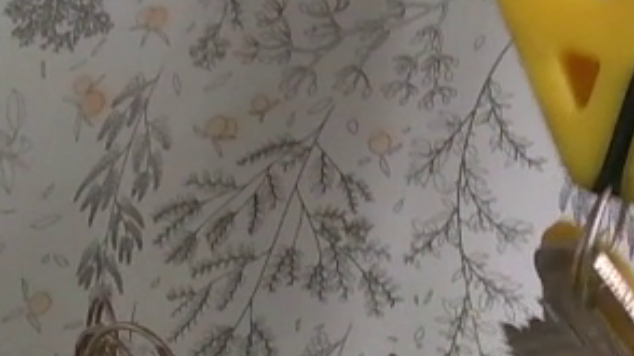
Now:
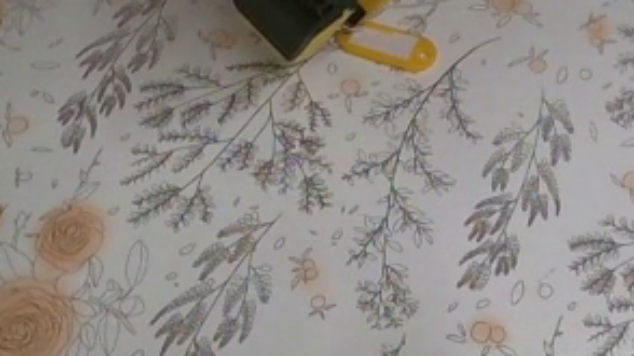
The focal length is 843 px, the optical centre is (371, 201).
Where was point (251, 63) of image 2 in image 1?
[262, 149]
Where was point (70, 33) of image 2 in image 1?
[59, 173]
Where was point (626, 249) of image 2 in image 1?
out of view
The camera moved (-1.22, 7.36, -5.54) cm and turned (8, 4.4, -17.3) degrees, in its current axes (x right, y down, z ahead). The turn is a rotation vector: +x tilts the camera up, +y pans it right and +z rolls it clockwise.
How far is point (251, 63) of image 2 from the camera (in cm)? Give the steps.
Match in image 1: (262, 149)
Lens distortion: small
Without the rotation = (262, 149) rotated by (-8, -4.4, 17.3) degrees = (199, 225)
Disparity in y = 225 − 63 = 162 px
Pixels from centre = 225 − 201 = 24 px
Depth = (focal length × move down − pixels from centre × move ahead) / disparity = (843 × 7.36 − 24 × (-5.54)) / 162 = (6204.48 − (-132.96)) / 162 = 6337.44 / 162 = 39.1 cm
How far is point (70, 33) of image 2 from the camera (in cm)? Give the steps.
Match in image 1: (59, 173)
Lens distortion: small
Without the rotation = (59, 173) rotated by (-8, -4.4, 17.3) degrees = (-10, 186)
Disparity in y = 186 − 33 = 153 px
Pixels from centre = 186 − 201 = -15 px
Depth = (focal length × move down − pixels from centre × move ahead) / disparity = (843 × 7.36 − (-15) × (-5.54)) / 153 = (6204.48 − 83.1) / 153 = 6121.38 / 153 = 40.0 cm
